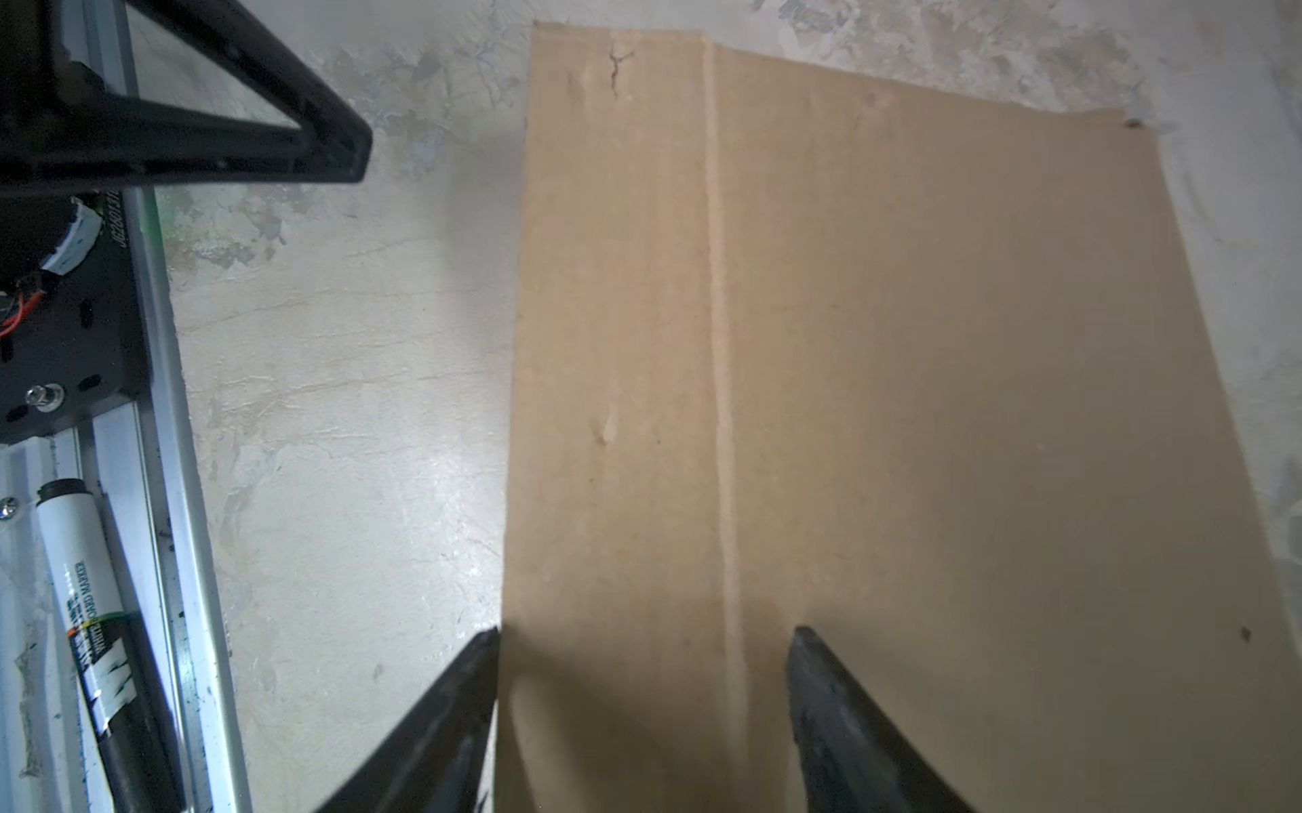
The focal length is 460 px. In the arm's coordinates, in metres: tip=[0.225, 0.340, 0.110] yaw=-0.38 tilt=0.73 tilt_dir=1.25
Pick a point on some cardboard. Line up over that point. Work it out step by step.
Cardboard: at (870, 416)
Spot straight below the gripper: (639, 662)
Gap right in the image: about 0.057 m
Gap up in the image: about 0.050 m
Image right, in the arm's axes = (cos(yaw), sin(yaw)) = (cos(-0.38), sin(-0.38)) = (0.929, -0.371)
Image up, in the arm's axes = (-sin(yaw), cos(yaw)) = (0.371, 0.929)
Move = gap right * image right + gap up * image up = 0.057 * (0.929, -0.371) + 0.050 * (0.371, 0.929) = (0.072, 0.025) m
New position = tip + move = (0.225, 0.340) + (0.072, 0.025) = (0.297, 0.365) m
Length of the move = sqrt(0.072^2 + 0.025^2) = 0.076 m
Lined up before the move (within 0.02 m)? 0.076 >= 0.02, so no
